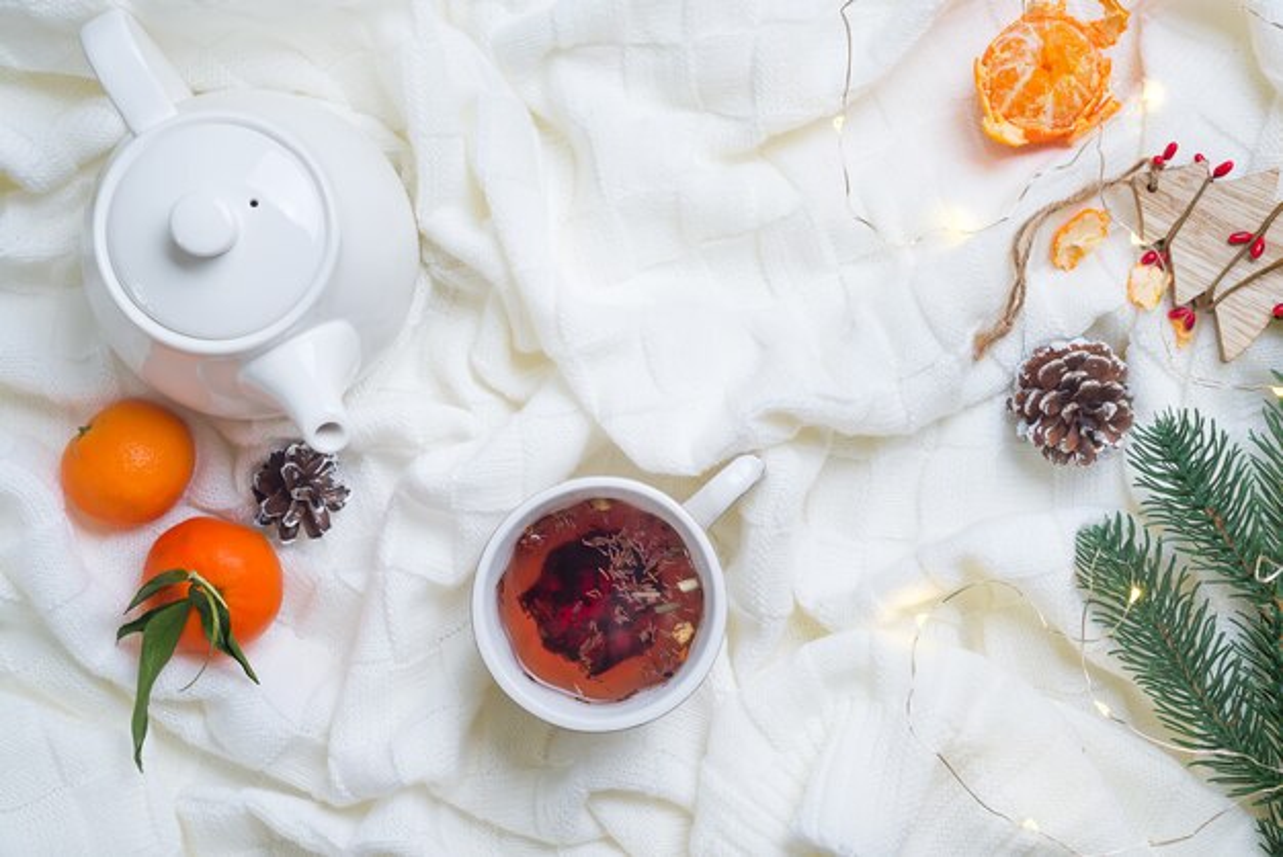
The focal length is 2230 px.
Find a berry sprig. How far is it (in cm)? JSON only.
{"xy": [1236, 238], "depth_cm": 86.6}
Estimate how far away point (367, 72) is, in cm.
88.4
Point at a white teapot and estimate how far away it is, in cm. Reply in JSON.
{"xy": [240, 245], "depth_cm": 79.0}
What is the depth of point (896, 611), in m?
0.88
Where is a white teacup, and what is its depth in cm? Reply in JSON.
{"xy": [699, 558], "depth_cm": 84.0}
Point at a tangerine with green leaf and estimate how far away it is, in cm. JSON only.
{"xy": [201, 601], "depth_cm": 84.6}
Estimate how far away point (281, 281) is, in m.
0.80
